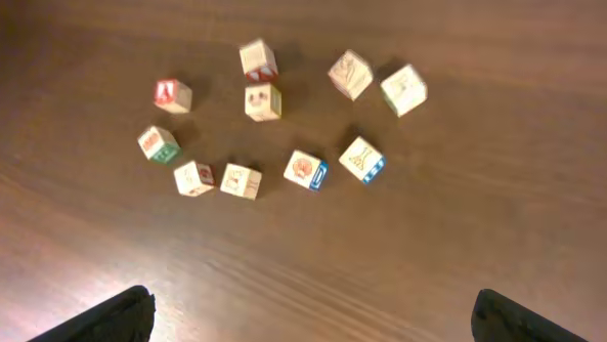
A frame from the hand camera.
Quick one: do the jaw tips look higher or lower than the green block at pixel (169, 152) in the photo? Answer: lower
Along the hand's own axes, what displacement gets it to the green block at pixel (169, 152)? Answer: 186 millimetres to the left, 70 millimetres down, 334 millimetres forward
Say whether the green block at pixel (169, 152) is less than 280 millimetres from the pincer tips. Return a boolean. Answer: false
